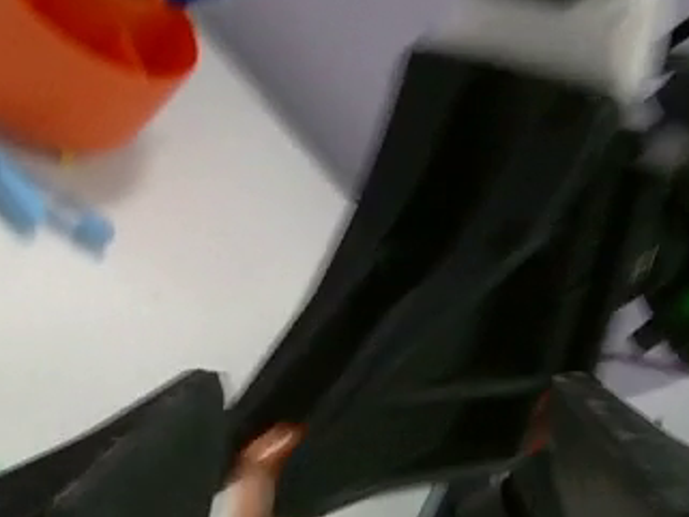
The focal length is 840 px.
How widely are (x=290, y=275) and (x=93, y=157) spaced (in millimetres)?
172

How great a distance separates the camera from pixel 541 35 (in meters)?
0.216

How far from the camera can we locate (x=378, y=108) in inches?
32.74

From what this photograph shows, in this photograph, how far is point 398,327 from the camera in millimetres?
181

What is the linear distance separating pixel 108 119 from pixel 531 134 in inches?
15.67

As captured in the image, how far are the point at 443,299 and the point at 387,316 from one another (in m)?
0.013

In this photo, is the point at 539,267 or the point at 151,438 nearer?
the point at 151,438

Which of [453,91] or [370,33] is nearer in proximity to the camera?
[453,91]

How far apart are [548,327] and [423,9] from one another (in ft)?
2.050

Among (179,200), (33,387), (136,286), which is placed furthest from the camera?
(179,200)

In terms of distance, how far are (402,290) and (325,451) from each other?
0.158 feet

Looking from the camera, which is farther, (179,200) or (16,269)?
(179,200)

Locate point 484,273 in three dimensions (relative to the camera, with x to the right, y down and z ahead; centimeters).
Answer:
(3.1, 0.3, 18.6)

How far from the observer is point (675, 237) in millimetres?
280

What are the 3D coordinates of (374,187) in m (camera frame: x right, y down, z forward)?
(0.008, -0.017, 0.206)

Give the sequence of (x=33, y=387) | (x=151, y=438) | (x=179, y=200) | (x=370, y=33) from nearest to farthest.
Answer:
(x=151, y=438), (x=33, y=387), (x=179, y=200), (x=370, y=33)

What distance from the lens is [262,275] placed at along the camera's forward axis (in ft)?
2.121

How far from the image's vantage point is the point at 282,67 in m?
0.855

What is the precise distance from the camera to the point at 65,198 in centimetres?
54.7

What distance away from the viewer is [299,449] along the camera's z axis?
0.557ft

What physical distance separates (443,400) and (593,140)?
0.231ft

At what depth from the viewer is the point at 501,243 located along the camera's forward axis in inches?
7.40

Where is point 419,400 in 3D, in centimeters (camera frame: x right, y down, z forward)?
(1.8, 3.3, 19.2)
